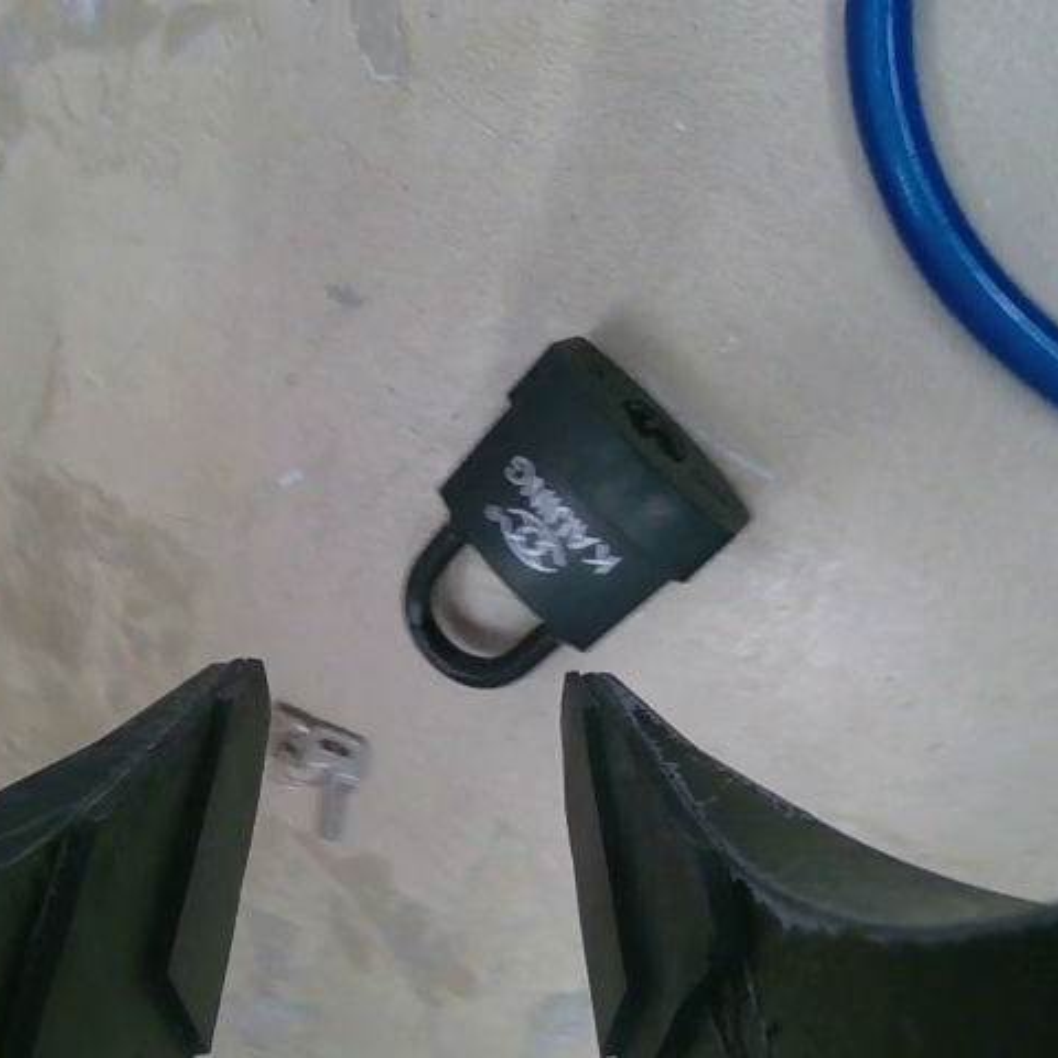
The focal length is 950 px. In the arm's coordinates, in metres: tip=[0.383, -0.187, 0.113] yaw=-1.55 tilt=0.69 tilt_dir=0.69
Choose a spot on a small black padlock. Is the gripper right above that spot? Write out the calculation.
Small black padlock: pixel (594, 505)
Going straight down, the gripper lands at: (574, 557)
Gap right in the image ≈ 0.004 m
Gap up in the image ≈ 0.012 m
Image right, in the arm's axes = (cos(yaw), sin(yaw)) = (cos(-1.55), sin(-1.55)) = (0.021, -1.000)
Image up, in the arm's axes = (-sin(yaw), cos(yaw)) = (1.000, 0.021)
Move = gap right × image right + gap up × image up = 0.004 × (0.021, -1.000) + 0.012 × (1.000, 0.021) = (0.012, -0.004) m
New position = tip + move = (0.383, -0.187) + (0.012, -0.004) = (0.395, -0.191) m
Length of the move = √(0.012² + (-0.004)²) = 0.013 m
Lined up (within 0.02 m)? 0.013 < 0.02, so yes
